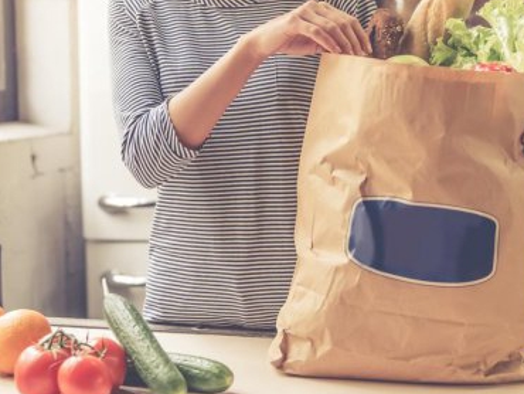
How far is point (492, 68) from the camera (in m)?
1.156
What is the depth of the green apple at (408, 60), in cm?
117.4
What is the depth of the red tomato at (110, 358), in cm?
114.8
